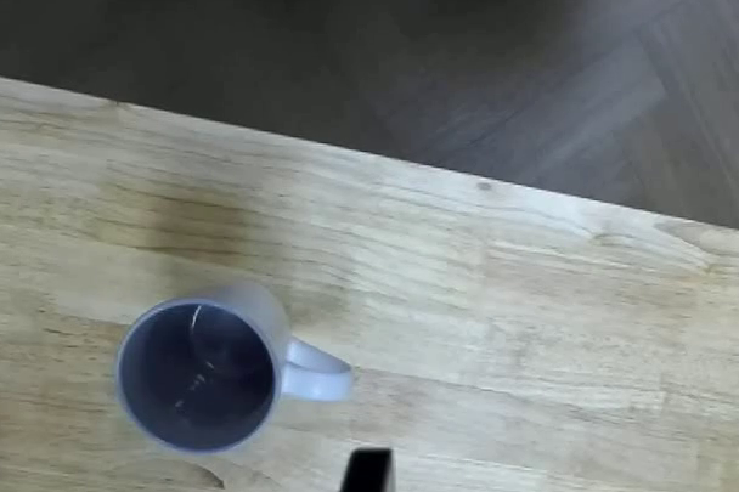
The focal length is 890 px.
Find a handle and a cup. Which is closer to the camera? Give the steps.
Handle: at (317, 374), depth ≈ 49.3 cm
Cup: at (209, 358), depth ≈ 57.9 cm
Comparison: 49.3 < 57.9
Closer to the camera: handle
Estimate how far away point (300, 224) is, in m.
0.571
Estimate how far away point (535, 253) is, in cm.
58.9
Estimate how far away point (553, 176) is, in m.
1.255
